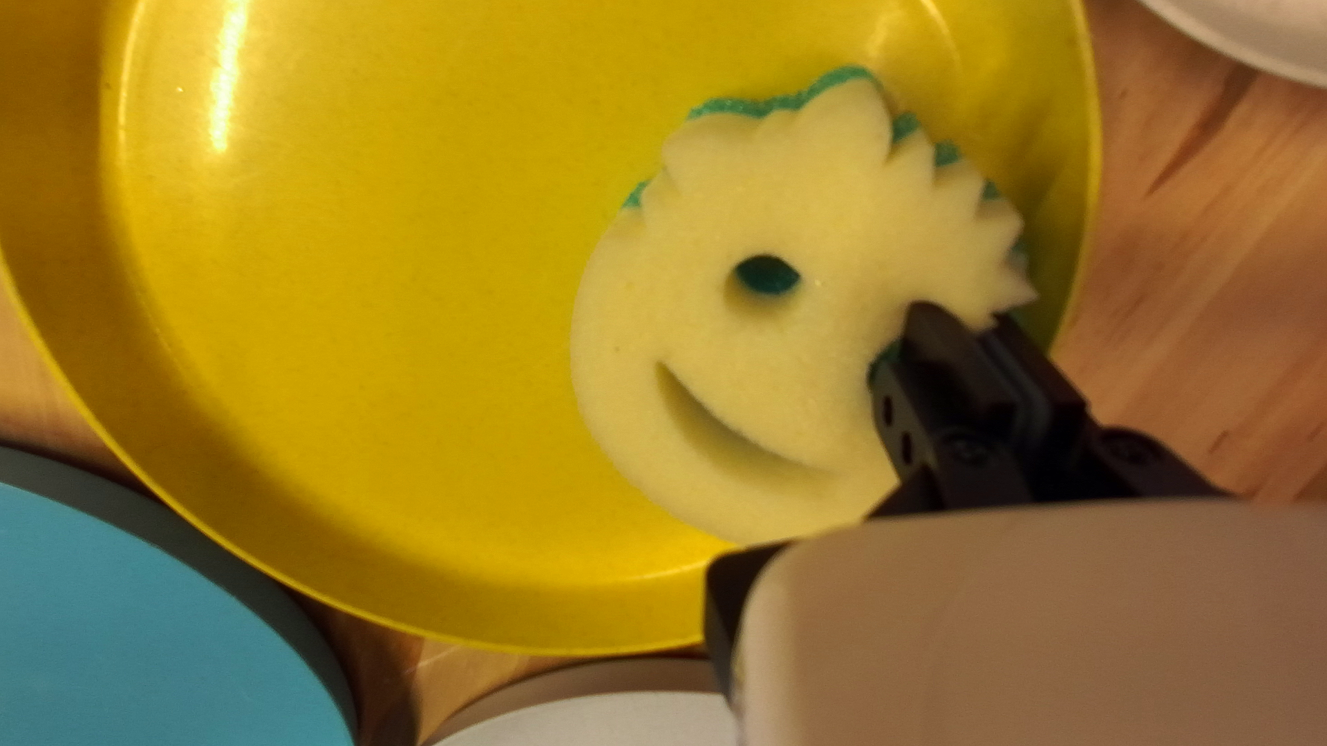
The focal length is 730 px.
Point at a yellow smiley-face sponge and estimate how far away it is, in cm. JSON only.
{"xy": [757, 342], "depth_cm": 15.1}
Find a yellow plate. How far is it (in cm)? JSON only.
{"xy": [310, 310], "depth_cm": 19.8}
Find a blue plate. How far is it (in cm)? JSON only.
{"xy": [123, 622], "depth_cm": 26.1}
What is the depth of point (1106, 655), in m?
0.064
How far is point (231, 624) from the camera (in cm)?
26.1
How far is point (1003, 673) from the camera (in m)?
0.063
